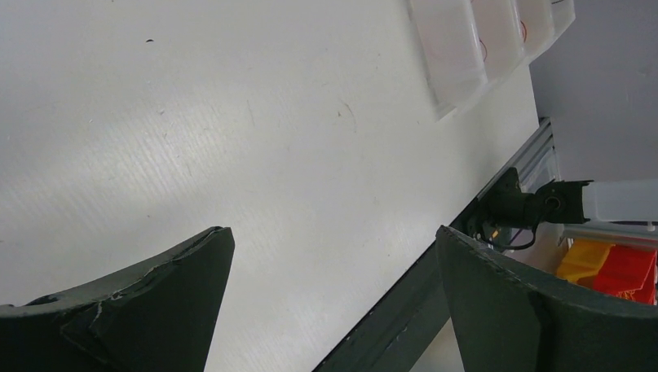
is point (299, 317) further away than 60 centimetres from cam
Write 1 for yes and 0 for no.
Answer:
0
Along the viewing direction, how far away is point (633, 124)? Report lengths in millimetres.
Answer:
674 millimetres.
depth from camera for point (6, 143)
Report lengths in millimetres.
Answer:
229 millimetres.
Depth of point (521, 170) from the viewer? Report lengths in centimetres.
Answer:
69.0 centimetres.
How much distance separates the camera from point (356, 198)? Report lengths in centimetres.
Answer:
41.6 centimetres.
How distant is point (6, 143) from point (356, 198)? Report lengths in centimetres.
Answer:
30.7 centimetres.
